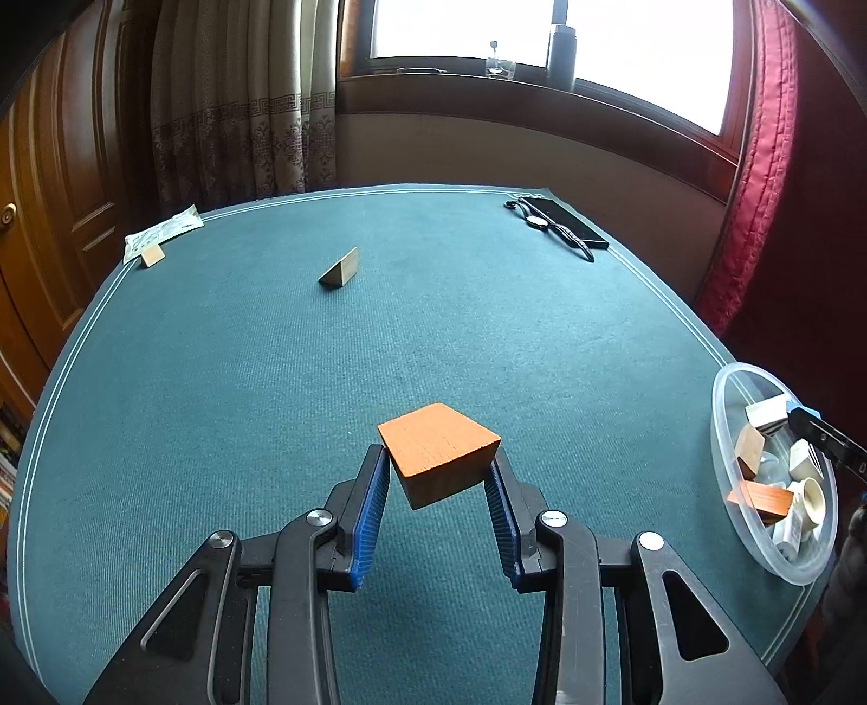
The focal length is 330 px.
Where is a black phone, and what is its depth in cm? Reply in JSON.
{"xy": [552, 209], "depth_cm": 47.6}
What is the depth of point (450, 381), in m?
0.225
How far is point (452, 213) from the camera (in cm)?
43.3
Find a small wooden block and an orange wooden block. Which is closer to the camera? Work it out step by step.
Small wooden block: pixel (344, 270), depth: about 28.3 cm
Orange wooden block: pixel (440, 451), depth: about 10.0 cm
Depths: 10.0 < 28.3
Closer: orange wooden block
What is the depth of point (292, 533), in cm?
7.0
